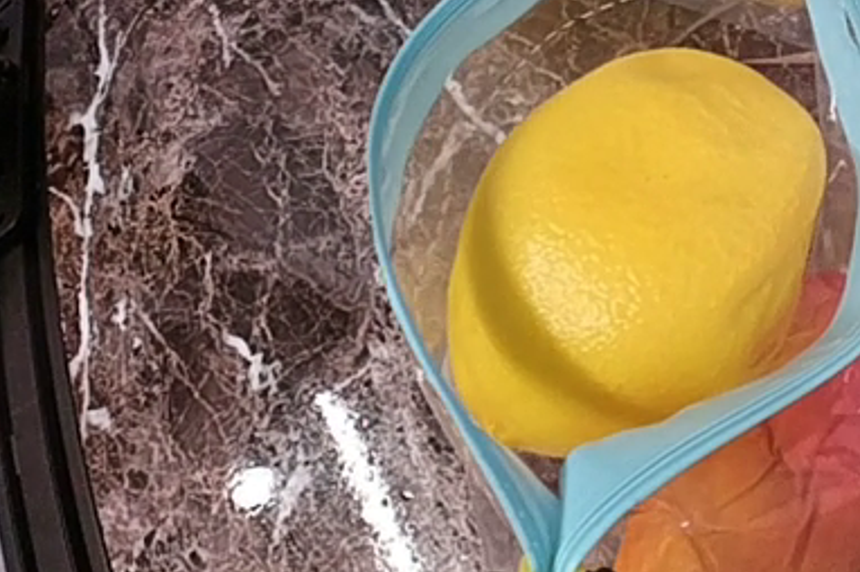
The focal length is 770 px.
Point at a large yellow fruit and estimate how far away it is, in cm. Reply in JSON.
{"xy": [635, 244], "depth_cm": 11.1}
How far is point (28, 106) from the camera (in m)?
0.337
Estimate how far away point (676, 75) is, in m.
0.127
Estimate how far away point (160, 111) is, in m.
0.309
